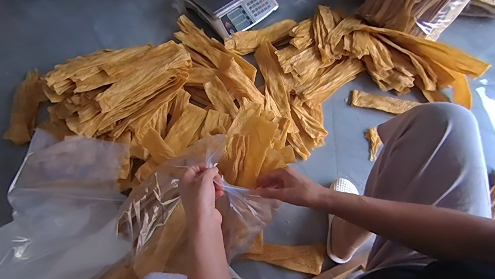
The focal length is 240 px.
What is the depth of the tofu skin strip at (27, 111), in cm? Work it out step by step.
Edges: (38, 71), (12, 142)
Physical size ≈ 29.0 cm
Size in the image = √((38 − 12)² + (142 − 71)²) = 76 px
Distance = focal length × physical size / size in the image = 240 × 29.0 / 76 = 91.6 cm
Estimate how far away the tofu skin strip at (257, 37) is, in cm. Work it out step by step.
Edges: (224, 43), (297, 24)
Physical size ≈ 31.7 cm
Size in the image = √((297 − 224)² + (43 − 24)²) = 75 px
Distance = focal length × physical size / size in the image = 240 × 31.7 / 75 = 101.4 cm
